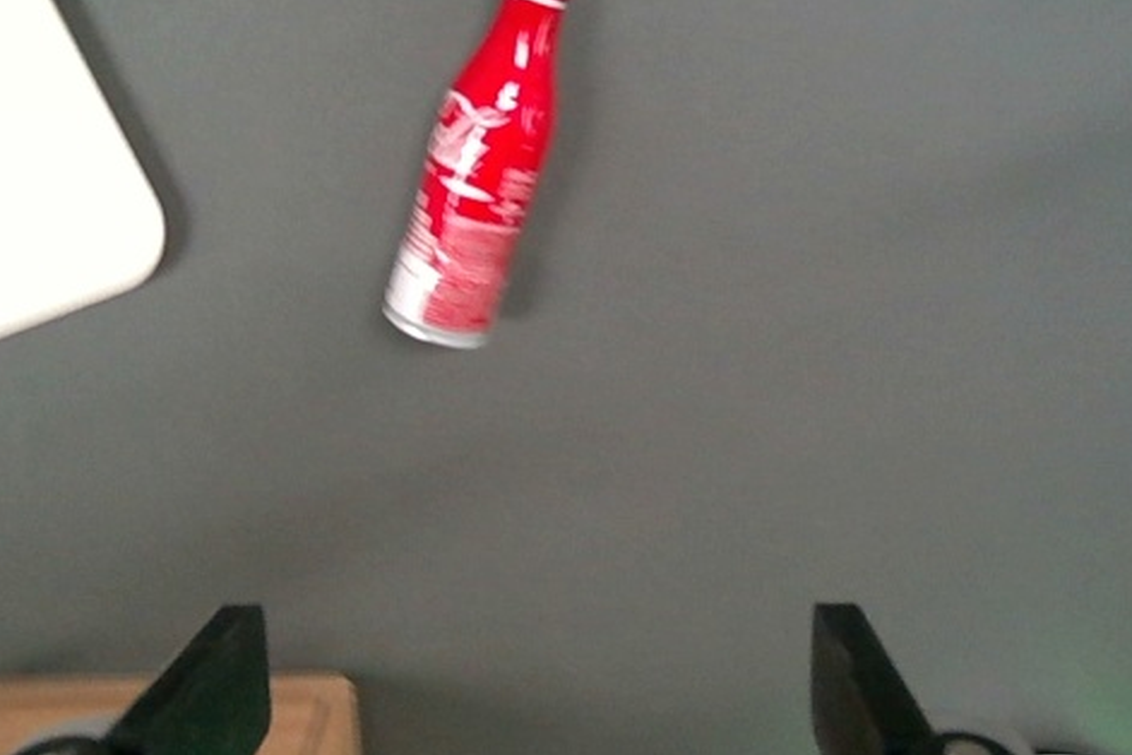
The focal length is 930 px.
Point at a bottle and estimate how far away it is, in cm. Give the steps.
Pixel: (493, 128)
Edge pixels: (435, 128), (541, 161)
Span in pixels = sqrt((541 - 435)**2 + (161 - 128)**2) = 111 px
Real span ~ 5.1 cm
Distance = focal length * real span / span in pixels = 930 * 5.1 / 111 = 42.7 cm
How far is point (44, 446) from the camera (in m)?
0.49
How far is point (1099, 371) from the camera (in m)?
0.54
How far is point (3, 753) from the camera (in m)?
0.49
